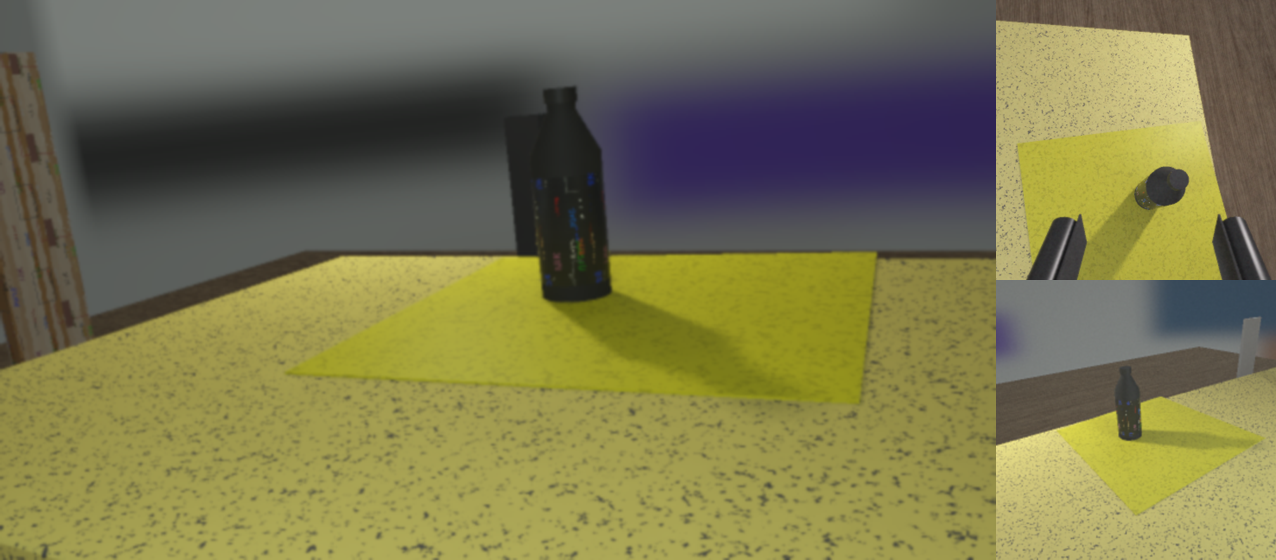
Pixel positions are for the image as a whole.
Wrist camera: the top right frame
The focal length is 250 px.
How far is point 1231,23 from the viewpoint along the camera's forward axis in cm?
200.4

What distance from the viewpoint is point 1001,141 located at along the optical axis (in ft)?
1.655

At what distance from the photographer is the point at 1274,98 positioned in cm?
184.7

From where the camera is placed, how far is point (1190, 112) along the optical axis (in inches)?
23.85

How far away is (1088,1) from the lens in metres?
1.799

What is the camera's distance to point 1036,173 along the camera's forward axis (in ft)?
1.620

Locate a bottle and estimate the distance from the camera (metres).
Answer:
(1161,187), 0.368 metres

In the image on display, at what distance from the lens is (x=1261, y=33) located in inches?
80.28
